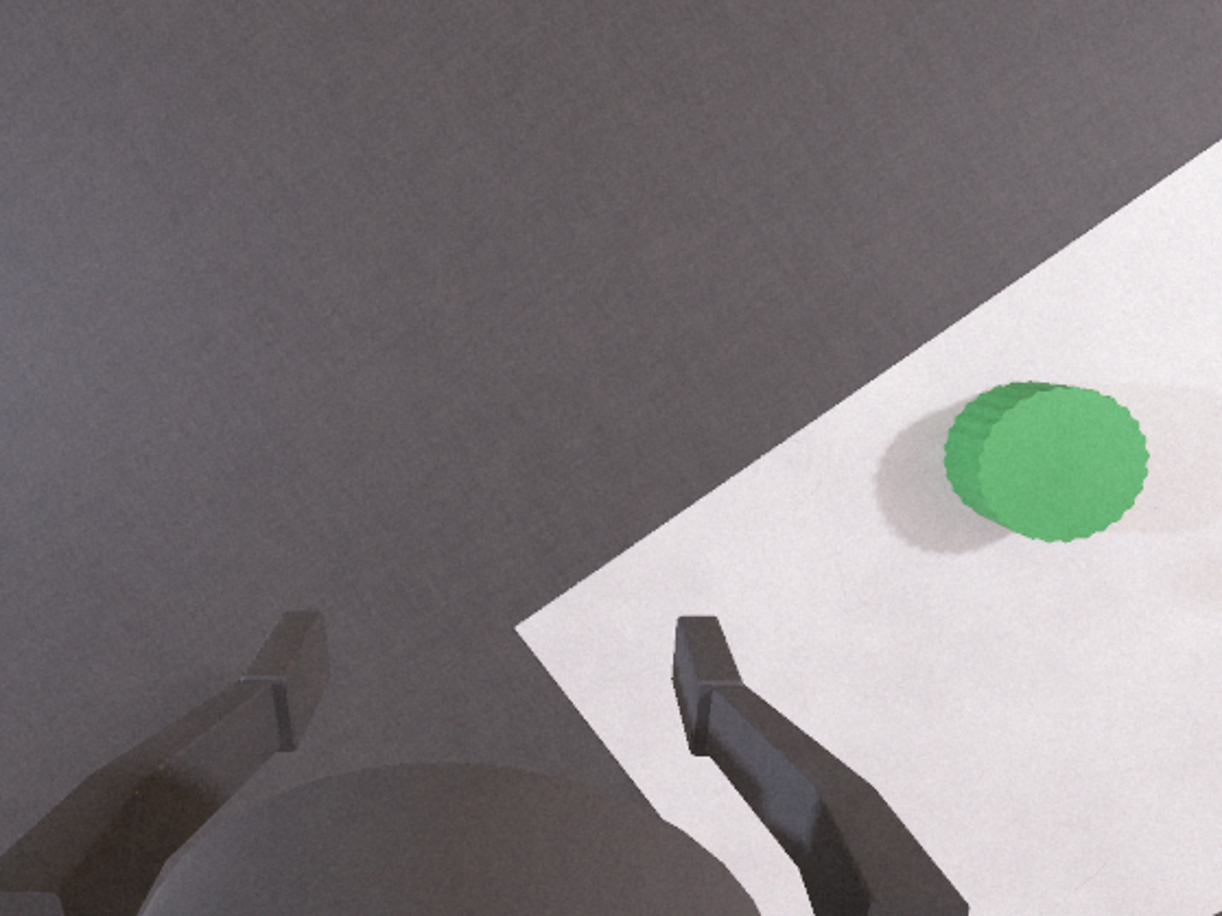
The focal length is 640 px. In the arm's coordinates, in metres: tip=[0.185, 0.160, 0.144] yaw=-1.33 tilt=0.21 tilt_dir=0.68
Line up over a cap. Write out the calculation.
Cap: pixel (1048, 460)
Where the gripper would land: (549, 503)
Gap right in the image ≈ 0.169 m
Gap up in the image ≈ 0.027 m
Image right, in the arm's axes = (cos(yaw), sin(yaw)) = (cos(-1.33), sin(-1.33)) = (0.238, -0.971)
Image up, in the arm's axes = (-sin(yaw), cos(yaw)) = (0.971, 0.238)
Move = gap right × image right + gap up × image up = 0.169 × (0.238, -0.971) + 0.027 × (0.971, 0.238) = (0.066, -0.158) m
Goal = tip + move = (0.185, 0.160) + (0.066, -0.158) = (0.251, 0.002) m
Length of the move = √(0.066² + (-0.158)²) = 0.171 m
Lined up before moving (within 0.02 m)? 0.171 ≥ 0.02, so no
